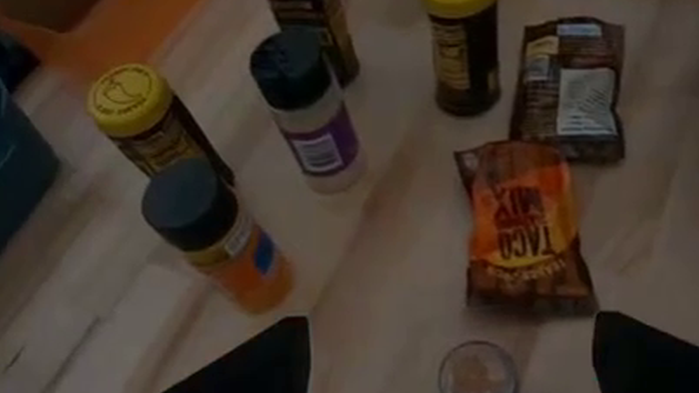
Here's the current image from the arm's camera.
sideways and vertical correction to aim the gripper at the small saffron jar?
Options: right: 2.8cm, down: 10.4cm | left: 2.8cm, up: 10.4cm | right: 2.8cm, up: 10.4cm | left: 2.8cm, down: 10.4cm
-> right: 2.8cm, down: 10.4cm
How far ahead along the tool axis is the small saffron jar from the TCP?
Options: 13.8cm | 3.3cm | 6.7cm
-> 13.8cm
